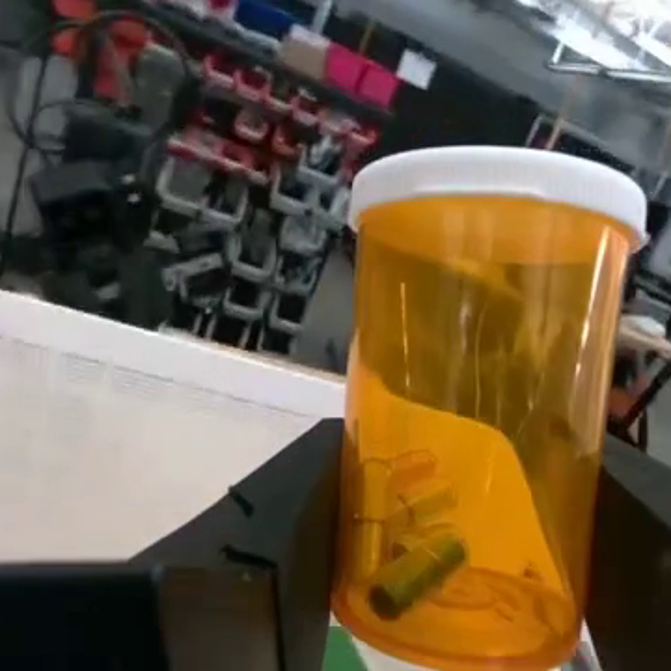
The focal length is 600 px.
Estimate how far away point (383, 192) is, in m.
0.087
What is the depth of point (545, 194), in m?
0.082
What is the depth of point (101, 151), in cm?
45.1
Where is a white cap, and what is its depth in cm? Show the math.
Position in the image: (504, 170)
Endpoints: (354, 183), (643, 198)
Size in the image = sqrt((643 - 354)^2 + (198 - 183)^2) = 289 px
True size ≈ 4.2 cm
Depth = focal length * true size / size in the image = 600 * 4.2 / 289 = 8.7 cm
